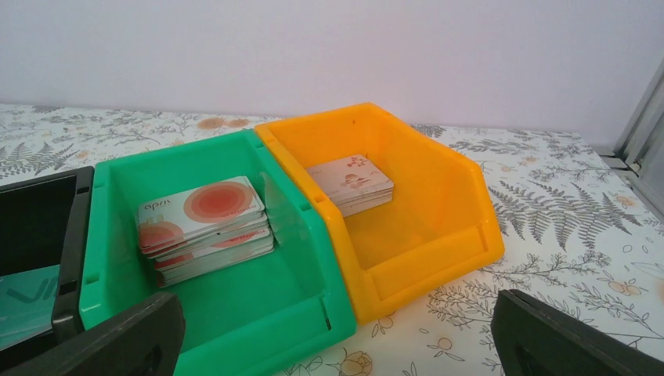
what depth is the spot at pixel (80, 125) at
Roughly 49cm from the viewpoint.
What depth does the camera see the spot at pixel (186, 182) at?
Around 28cm.
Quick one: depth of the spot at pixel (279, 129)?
Estimated at 29cm.
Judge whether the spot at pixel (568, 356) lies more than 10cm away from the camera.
No.
